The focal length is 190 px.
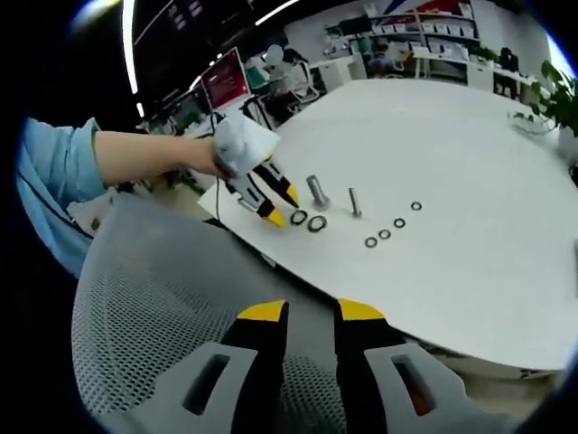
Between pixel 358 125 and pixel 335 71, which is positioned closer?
pixel 358 125

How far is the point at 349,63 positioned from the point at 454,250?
4.10 meters

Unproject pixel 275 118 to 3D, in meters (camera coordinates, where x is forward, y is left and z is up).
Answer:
(2.569, 0.388, 1.454)

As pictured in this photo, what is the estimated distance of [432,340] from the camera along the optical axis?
15.1 centimetres

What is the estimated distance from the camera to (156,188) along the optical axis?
4.04 metres

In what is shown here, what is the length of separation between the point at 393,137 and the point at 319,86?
3561mm

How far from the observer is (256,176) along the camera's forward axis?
539mm

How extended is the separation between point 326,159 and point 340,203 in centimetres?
16.4

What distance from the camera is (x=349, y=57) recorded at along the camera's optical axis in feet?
9.00

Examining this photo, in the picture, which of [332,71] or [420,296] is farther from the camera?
[332,71]

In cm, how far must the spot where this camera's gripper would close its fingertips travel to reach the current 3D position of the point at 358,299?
13.1

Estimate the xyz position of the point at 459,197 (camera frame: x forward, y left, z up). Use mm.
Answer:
(254, -280, 34)

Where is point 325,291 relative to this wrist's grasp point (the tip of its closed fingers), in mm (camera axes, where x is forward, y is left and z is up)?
(125, -22, -50)

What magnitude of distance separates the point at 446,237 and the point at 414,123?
0.39m

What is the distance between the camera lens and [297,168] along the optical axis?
484 mm

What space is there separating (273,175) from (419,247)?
0.849 ft

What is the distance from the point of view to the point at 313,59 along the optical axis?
3.26 metres

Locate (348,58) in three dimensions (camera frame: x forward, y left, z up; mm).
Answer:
(2724, -912, 3121)

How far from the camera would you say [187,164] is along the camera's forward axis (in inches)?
10.00

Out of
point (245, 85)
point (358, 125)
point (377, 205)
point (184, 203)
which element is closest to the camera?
point (377, 205)

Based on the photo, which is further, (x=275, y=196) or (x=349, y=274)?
(x=275, y=196)

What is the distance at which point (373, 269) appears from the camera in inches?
9.70

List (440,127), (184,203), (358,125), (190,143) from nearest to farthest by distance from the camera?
(190,143) < (440,127) < (358,125) < (184,203)

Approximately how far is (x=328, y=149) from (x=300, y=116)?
1.318 feet

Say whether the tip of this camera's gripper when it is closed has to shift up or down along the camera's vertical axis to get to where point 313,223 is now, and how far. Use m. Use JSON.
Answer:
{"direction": "up", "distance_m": 0.042}

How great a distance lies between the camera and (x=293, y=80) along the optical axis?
2.09 meters

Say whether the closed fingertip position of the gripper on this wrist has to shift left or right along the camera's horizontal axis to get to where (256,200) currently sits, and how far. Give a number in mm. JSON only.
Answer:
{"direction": "left", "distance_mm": 81}
